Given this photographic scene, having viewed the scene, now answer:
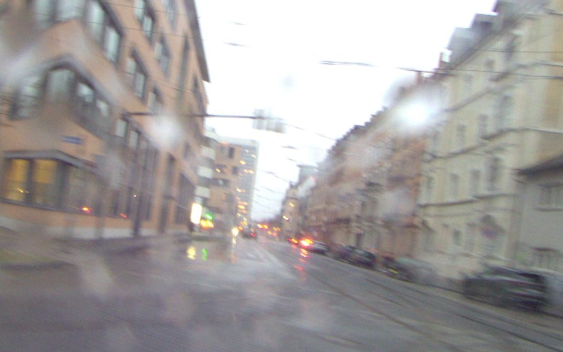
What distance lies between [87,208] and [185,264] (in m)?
6.49

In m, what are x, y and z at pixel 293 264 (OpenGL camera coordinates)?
(0.61, -4.84, -31.40)

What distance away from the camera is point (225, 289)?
13439 mm

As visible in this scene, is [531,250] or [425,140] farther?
[425,140]

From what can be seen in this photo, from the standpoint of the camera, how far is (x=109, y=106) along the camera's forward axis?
27002mm

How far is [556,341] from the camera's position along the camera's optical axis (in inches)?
566

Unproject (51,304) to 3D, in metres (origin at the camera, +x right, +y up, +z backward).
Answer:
(-3.42, -1.83, -7.67)

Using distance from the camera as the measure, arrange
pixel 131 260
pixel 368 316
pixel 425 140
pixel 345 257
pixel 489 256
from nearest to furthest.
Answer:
1. pixel 368 316
2. pixel 131 260
3. pixel 489 256
4. pixel 425 140
5. pixel 345 257

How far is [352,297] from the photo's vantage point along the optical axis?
54.9 feet

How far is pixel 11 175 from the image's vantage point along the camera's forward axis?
22.7 metres

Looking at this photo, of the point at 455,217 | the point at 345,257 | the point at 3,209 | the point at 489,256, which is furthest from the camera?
the point at 345,257

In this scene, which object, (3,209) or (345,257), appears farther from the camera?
(345,257)

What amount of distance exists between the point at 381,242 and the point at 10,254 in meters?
50.8

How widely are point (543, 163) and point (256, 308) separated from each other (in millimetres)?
25313

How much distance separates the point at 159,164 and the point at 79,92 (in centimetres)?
2178

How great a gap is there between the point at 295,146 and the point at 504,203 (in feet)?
61.2

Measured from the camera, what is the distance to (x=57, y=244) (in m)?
18.6

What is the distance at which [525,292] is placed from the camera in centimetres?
2344

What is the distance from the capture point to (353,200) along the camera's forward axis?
257 ft

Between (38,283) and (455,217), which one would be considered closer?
(38,283)

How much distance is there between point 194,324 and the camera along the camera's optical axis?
26.4ft

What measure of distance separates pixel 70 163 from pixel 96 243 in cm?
356

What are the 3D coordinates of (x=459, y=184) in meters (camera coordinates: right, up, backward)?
(12.31, -0.71, -41.71)
